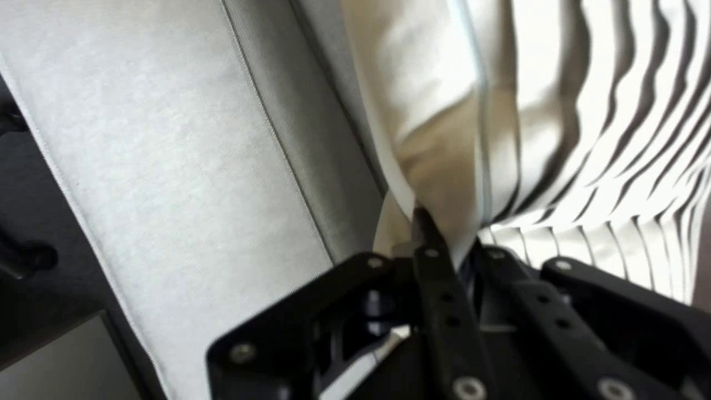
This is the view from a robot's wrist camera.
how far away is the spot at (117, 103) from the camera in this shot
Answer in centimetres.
~29.8 centimetres
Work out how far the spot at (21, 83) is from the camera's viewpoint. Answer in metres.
~0.302 metres
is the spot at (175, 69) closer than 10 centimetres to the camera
no
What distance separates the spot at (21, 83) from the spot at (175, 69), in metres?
~0.114 metres
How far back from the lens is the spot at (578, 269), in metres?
~0.118 metres
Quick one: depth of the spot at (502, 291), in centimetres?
~10.8 centimetres
